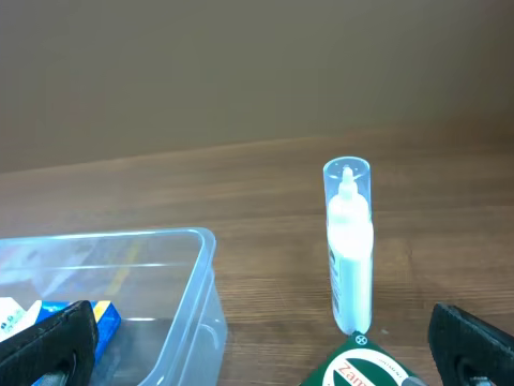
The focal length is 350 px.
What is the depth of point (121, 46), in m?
0.55
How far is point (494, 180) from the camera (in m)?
0.41
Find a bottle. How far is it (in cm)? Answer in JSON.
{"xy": [357, 251], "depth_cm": 21.7}
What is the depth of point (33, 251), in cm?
29.6
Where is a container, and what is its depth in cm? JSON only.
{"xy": [142, 269], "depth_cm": 29.6}
